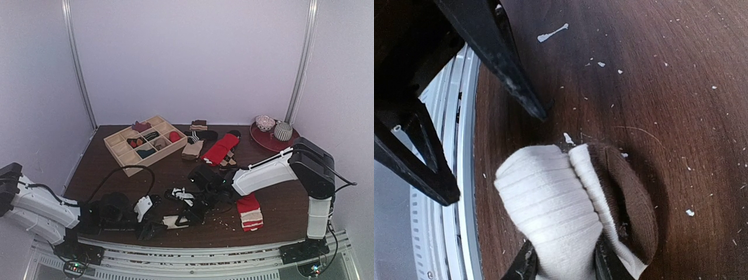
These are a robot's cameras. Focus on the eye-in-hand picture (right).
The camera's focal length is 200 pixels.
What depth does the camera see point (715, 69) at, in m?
Approx. 0.095 m.
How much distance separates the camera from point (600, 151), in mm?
Approx. 104 mm.
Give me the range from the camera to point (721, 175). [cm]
Approx. 8.2 cm.
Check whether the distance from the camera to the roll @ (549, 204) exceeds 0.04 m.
Yes.
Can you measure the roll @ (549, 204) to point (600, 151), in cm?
Approx. 4.2 cm.
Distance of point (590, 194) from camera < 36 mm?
No.
